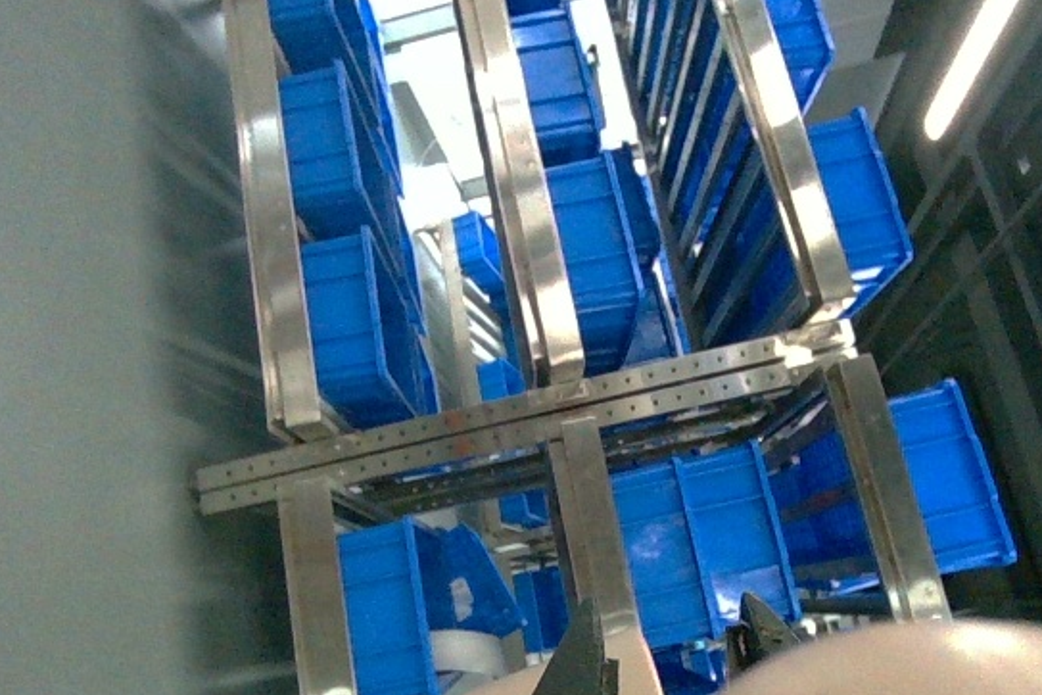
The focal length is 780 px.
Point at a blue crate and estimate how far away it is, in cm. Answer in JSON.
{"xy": [565, 104], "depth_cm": 171.9}
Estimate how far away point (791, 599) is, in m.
1.42
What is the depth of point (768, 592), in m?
1.45
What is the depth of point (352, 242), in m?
1.70
